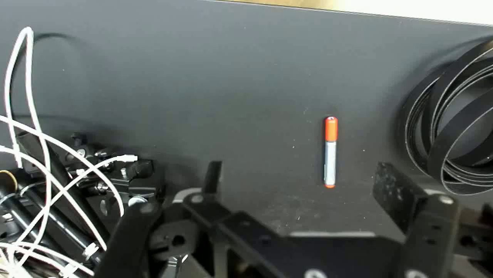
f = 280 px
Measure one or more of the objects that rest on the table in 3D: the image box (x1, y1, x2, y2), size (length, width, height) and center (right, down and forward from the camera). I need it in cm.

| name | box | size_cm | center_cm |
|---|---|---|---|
| orange and white marker | [324, 116, 338, 188] | [13.2, 1.8, 1.7] | [14.1, 2.4, 47.8] |

